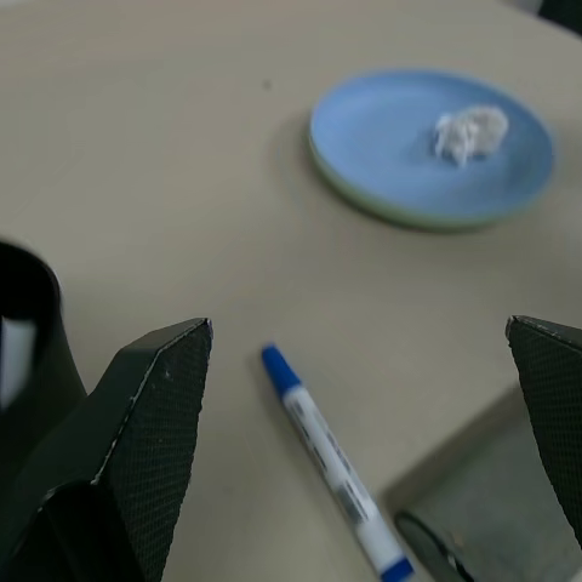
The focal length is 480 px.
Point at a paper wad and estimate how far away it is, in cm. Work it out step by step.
Position in the image: (469, 132)
Endpoints: (433, 146), (508, 123)
Apparent size = sqrt((508 - 433)**2 + (146 - 123)**2) = 78 px
True size ~ 6.5 cm
Distance = focal length * true size / apparent size = 480 * 6.5 / 78 = 40.0 cm
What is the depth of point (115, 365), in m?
0.07
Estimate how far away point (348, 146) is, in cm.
38.3
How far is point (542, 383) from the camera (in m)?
0.09
